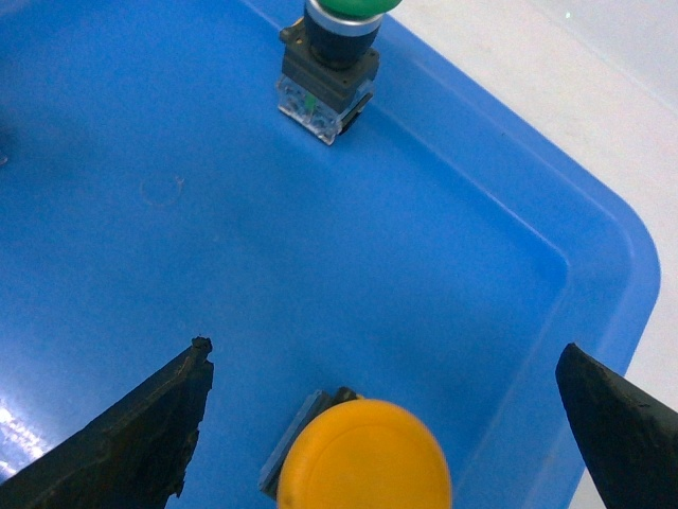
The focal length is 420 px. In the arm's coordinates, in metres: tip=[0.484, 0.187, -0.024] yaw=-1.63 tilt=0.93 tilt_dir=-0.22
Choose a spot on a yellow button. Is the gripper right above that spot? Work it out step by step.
Yellow button: at (366, 458)
Going straight down, the gripper lands at: (333, 388)
Offset right in the image ~ -0.005 m (measured parallel to the ground, though from here the point appears right of the landing spot)
Offset up in the image ~ -0.021 m
Image right, in the arm's axes = (cos(yaw), sin(yaw)) = (cos(-1.63), sin(-1.63)) = (-0.059, -0.998)
Image up, in the arm's axes = (-sin(yaw), cos(yaw)) = (0.998, -0.059)
Move = offset right * image right + offset up * image up = -0.005 * (-0.059, -0.998) + (-0.021) * (0.998, -0.059) = (-0.021, 0.006) m
Target = tip + move = (0.484, 0.187) + (-0.021, 0.006) = (0.463, 0.193) m
Distance to move = sqrt((-0.021)**2 + 0.006**2) = 0.022 m
Lined up (within 0.02 m)? 0.022 >= 0.02, so no
